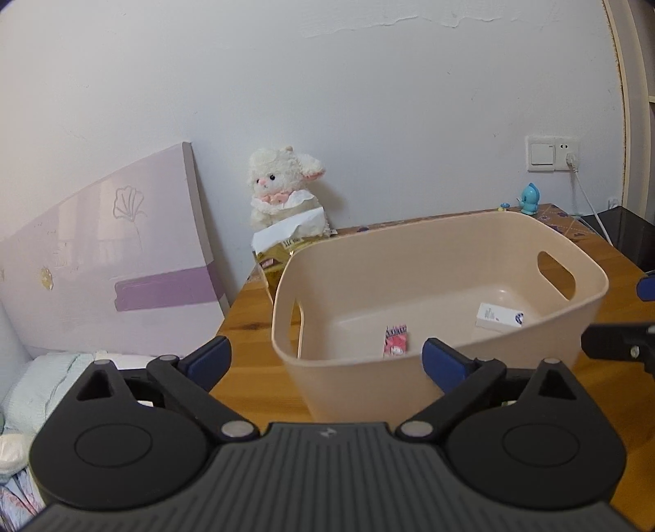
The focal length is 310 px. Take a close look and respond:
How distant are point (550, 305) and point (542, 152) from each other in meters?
0.507

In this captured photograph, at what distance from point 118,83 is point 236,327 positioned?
2.395 feet

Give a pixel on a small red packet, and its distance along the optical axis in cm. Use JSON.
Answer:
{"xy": [395, 341], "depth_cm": 32.8}

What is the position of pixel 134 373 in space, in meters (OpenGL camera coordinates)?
(-0.066, -0.036, -0.085)

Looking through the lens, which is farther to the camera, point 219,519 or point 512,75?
point 512,75

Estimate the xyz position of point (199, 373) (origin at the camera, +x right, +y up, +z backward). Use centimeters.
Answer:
(-5.1, -4.2, -10.9)

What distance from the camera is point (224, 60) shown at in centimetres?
54.4

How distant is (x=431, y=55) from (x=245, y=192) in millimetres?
533

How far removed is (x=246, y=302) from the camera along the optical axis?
0.515m

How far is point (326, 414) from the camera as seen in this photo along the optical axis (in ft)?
0.749

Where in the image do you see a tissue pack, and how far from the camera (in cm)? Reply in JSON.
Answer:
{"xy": [287, 242], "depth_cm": 50.2}

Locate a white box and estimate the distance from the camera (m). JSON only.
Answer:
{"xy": [500, 316], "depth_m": 0.329}

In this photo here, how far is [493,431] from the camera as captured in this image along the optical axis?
0.054 meters

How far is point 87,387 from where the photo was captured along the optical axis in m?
0.067

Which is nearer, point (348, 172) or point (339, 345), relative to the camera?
point (339, 345)

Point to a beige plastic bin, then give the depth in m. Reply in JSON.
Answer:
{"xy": [389, 385], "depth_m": 0.195}

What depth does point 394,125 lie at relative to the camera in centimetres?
59.7

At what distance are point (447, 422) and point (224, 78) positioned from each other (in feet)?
2.402

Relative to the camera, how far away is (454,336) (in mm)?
340

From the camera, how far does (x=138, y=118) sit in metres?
0.609

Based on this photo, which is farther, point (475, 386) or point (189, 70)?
point (189, 70)

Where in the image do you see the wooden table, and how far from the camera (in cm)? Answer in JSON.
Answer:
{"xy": [254, 389], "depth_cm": 33.3}

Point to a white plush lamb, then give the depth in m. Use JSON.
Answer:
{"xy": [283, 186], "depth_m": 0.571}
